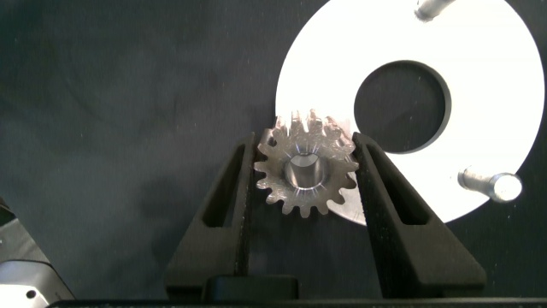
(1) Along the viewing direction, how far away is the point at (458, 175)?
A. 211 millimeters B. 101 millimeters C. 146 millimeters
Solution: C.
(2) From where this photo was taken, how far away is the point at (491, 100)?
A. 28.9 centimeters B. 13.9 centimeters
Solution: B.
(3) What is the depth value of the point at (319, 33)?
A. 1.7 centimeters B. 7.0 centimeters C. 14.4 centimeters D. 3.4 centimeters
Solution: C.
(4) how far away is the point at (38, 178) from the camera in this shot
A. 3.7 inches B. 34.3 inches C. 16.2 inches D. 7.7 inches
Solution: D.
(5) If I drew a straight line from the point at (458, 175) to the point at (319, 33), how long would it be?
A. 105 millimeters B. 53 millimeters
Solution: A.
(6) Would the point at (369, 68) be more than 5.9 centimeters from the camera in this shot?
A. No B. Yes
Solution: B.
